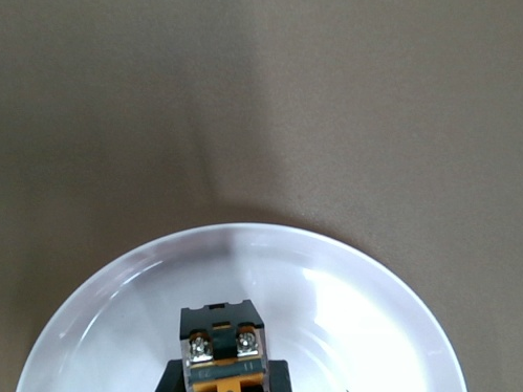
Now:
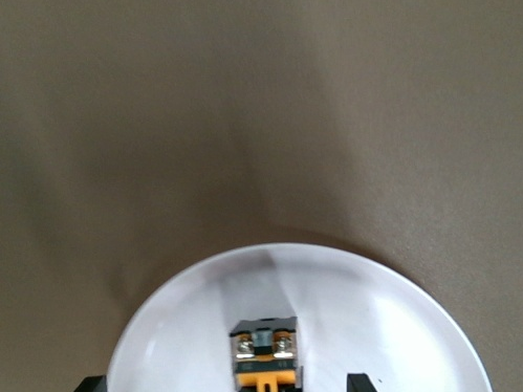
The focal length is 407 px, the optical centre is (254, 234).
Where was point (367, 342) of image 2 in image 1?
[336, 346]
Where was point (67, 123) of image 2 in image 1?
out of view
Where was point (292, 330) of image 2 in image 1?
[260, 325]
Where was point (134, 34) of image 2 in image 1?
out of view
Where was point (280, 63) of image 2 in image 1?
[280, 8]
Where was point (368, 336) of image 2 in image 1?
[338, 340]
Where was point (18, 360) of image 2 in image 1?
out of view
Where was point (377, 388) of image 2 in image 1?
out of view
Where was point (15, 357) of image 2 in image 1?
out of view
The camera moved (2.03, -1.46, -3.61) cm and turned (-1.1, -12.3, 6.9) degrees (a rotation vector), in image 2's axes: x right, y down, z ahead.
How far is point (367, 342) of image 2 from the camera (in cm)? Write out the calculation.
In image 1: (336, 346)
Lens distortion: small
With the camera's turn undone = (336, 346) rotated by (1.1, 12.3, -6.9) degrees = (445, 329)
Shift in x = 445 − 367 = 78 px
Pixels from centre = 445 − 254 = 191 px
Depth = (focal length × move right − pixels from centre × move ahead) / shift = (407 × 2.03 − 191 × (-3.61)) / 78 = (826.21 − (-689.51)) / 78 = 1515.72 / 78 = 19.4 cm
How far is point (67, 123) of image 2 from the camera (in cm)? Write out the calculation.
In image 1: out of view, so can't triangulate
Depth by eye ≈ 20.5 cm
